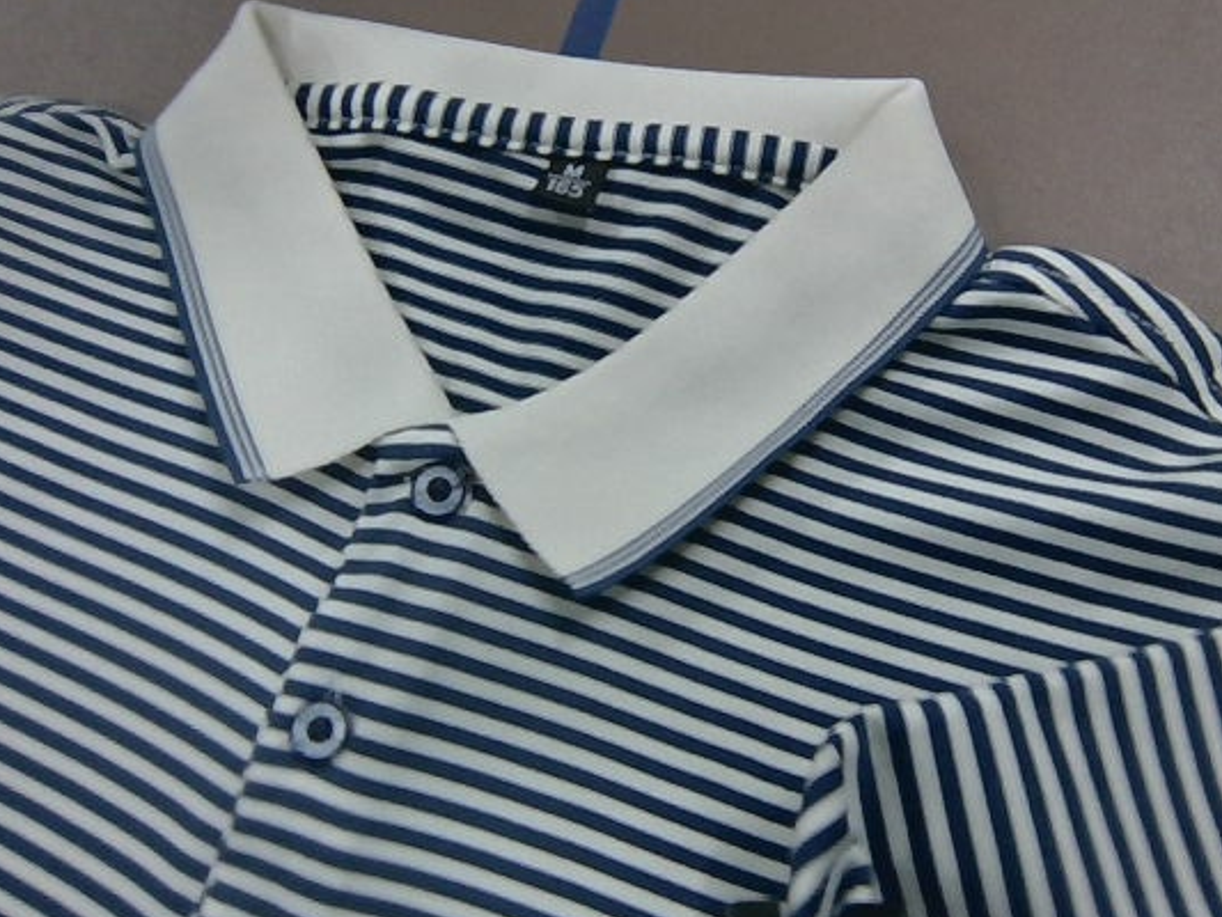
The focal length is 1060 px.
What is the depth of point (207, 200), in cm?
24.5
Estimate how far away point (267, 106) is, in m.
0.250
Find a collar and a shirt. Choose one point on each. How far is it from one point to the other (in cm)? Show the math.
Collar: at (608, 464), depth ≈ 21.6 cm
Shirt: at (562, 512), depth ≈ 21.2 cm
Offset in the image plane ≈ 1.3 cm
Depth offset = 21.6 - 21.2 = 0.4 cm
Total distance = √(offset in the image plane² + depth offset²) = √(1.3² + 0.4²) = 1.4 cm
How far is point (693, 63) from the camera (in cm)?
25.1
